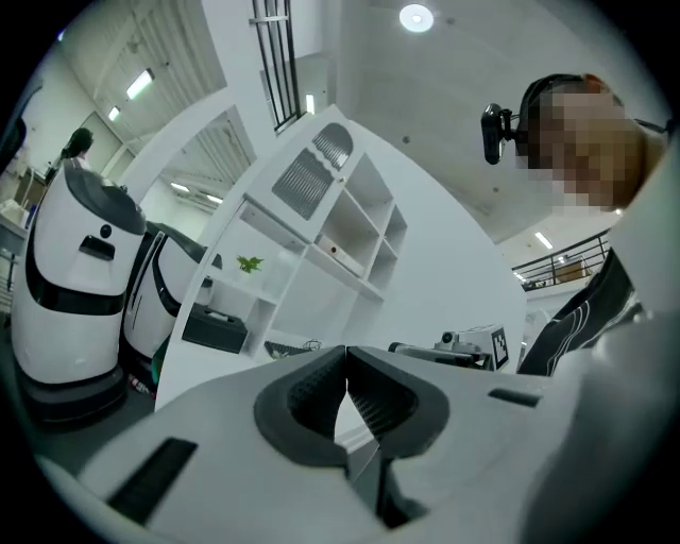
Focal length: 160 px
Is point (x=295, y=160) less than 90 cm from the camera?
yes
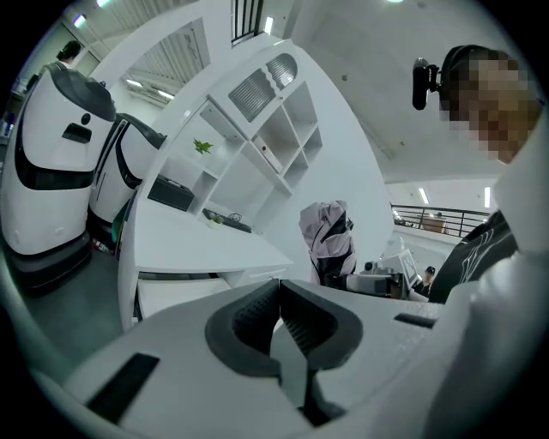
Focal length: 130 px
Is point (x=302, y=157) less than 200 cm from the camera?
yes
